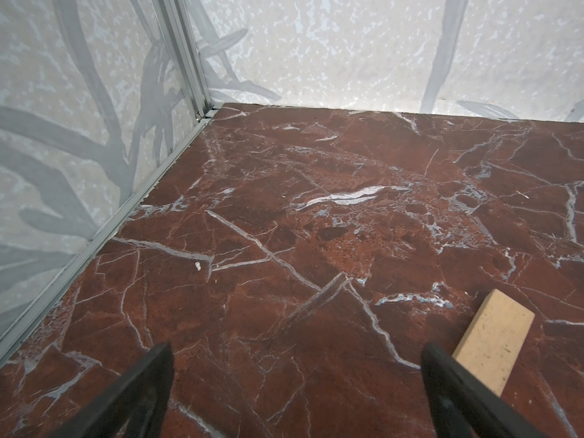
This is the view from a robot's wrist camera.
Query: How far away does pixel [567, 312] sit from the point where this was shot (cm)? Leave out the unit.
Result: 17.0
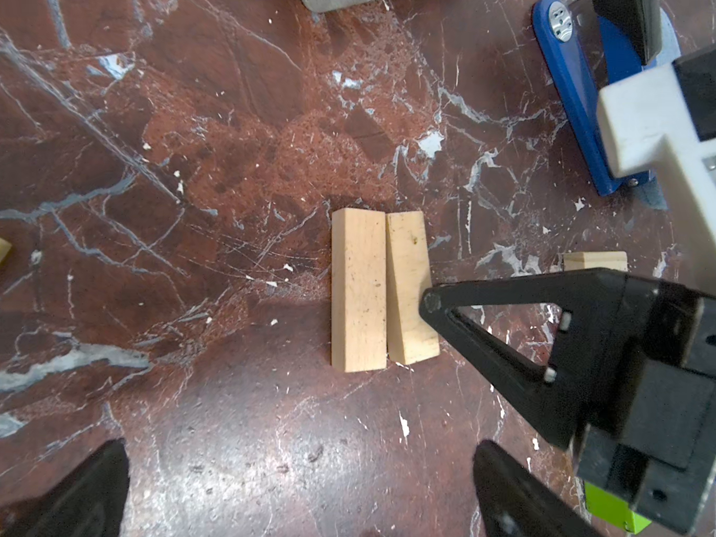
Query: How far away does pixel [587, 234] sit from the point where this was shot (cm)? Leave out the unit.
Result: 31.8
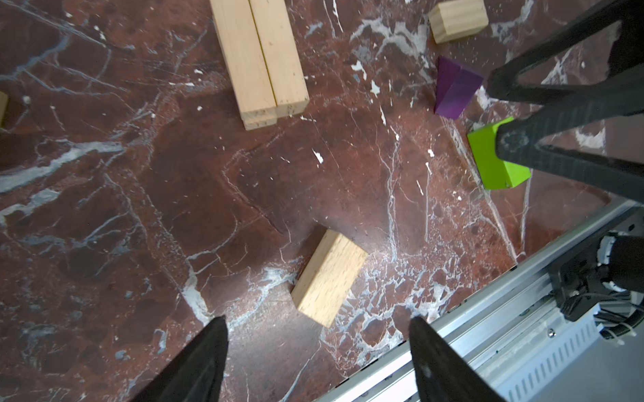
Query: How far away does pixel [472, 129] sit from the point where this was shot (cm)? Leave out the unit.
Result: 24.9
